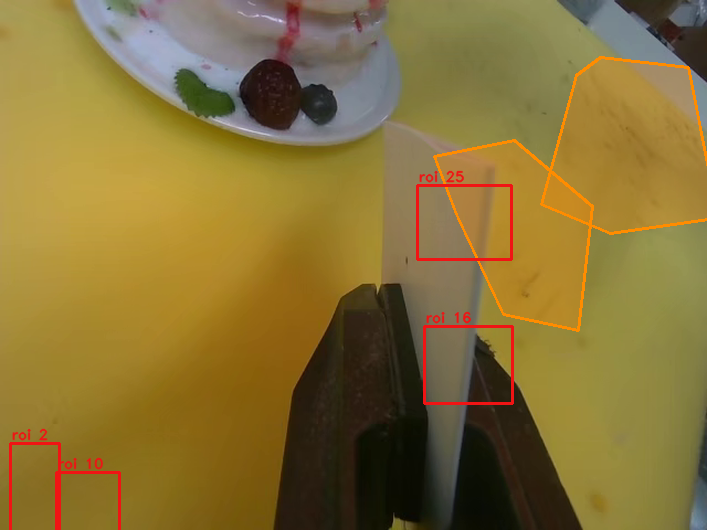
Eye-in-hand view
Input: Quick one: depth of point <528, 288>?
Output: 16.9 cm
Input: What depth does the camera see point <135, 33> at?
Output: 12.7 cm
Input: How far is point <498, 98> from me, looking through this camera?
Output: 23.9 cm
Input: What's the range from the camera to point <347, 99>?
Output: 15.9 cm
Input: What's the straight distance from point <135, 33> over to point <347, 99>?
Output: 7.0 cm
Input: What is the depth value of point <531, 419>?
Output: 6.4 cm
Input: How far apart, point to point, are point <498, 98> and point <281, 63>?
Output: 14.9 cm
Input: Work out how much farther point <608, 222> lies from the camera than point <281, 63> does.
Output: 8.9 cm
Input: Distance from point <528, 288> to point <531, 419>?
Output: 11.3 cm
